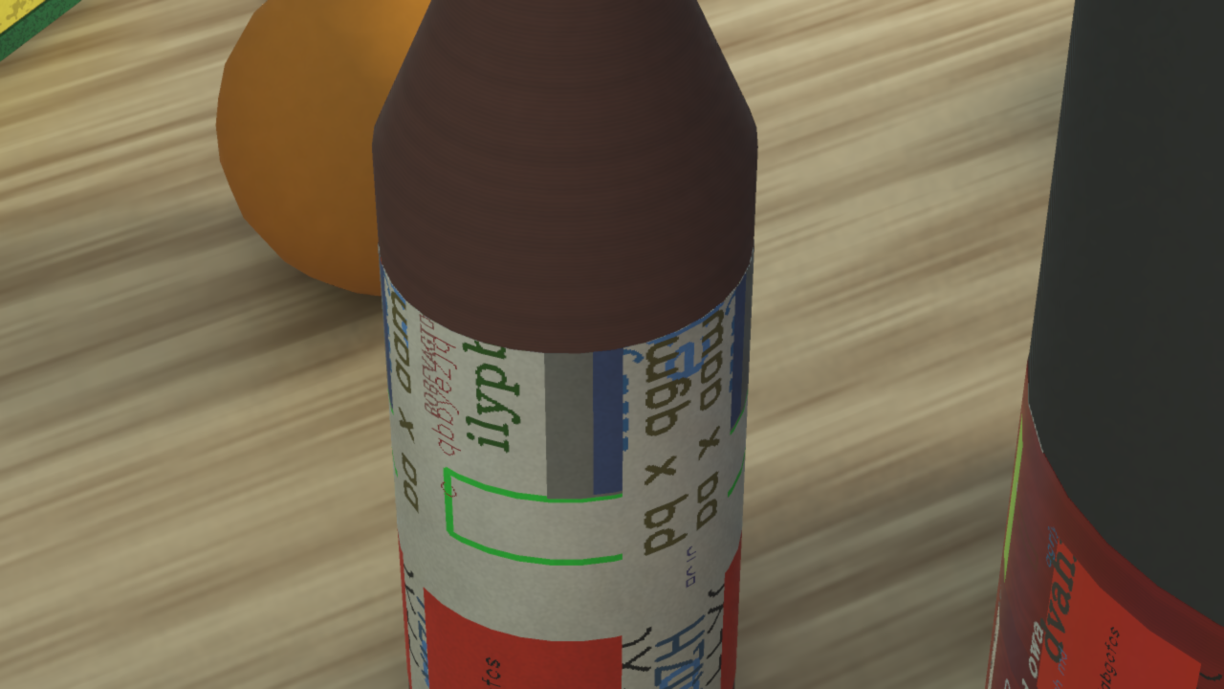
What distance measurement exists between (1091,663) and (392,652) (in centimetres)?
21.3

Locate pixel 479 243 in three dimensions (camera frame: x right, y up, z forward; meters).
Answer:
(-0.018, 0.014, 0.369)

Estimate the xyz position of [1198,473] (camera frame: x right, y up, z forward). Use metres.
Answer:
(0.057, -0.013, 0.261)

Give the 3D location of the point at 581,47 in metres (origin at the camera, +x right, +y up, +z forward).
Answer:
(-0.004, 0.040, 0.359)

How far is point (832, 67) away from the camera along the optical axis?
0.626 metres

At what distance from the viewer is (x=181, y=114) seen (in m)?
0.611

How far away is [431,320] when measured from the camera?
1.259ft

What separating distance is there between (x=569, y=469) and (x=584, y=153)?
0.174ft

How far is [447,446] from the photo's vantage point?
0.397 m

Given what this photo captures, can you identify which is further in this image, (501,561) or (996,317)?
(996,317)

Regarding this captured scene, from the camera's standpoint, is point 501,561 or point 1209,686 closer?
point 1209,686

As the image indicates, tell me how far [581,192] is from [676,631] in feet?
0.290

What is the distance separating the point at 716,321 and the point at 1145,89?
0.478 ft

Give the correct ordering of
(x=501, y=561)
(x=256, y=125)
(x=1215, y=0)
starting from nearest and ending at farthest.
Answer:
(x=1215, y=0) < (x=501, y=561) < (x=256, y=125)

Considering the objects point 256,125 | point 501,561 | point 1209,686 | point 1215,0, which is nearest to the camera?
point 1215,0

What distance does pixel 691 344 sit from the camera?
1.265 ft

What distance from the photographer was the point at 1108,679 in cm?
28.7

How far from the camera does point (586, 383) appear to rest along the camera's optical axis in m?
0.381

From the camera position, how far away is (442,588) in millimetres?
418

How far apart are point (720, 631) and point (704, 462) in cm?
4.2

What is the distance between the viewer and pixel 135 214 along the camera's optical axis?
58.1cm

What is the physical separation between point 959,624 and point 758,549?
0.133ft

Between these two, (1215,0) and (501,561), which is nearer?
(1215,0)
